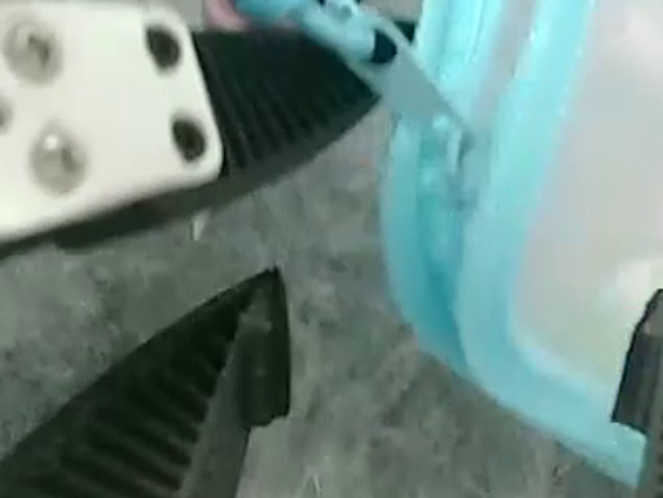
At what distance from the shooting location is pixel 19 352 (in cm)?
22.7

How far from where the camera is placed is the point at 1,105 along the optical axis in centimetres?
8.5

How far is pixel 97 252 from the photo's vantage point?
0.237 m

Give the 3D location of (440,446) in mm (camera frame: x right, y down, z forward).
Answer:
(28, 50, 245)

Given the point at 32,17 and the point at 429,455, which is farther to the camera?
the point at 429,455

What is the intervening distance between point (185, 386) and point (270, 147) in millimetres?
32

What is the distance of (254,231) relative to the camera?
248 mm

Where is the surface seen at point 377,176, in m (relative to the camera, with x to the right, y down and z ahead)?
(0.013, -0.020, 0.261)

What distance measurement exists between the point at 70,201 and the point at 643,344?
0.222 ft

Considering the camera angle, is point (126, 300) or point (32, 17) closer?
point (32, 17)

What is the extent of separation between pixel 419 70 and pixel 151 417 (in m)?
0.069

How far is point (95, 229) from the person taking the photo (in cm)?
10.0

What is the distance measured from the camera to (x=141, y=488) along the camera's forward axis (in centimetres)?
9.3

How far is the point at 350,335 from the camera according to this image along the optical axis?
246 millimetres

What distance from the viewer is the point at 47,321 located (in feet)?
0.756

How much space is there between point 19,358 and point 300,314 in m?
0.067

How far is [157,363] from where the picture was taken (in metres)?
0.112

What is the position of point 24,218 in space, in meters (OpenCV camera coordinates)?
(-0.027, -0.003, 0.085)
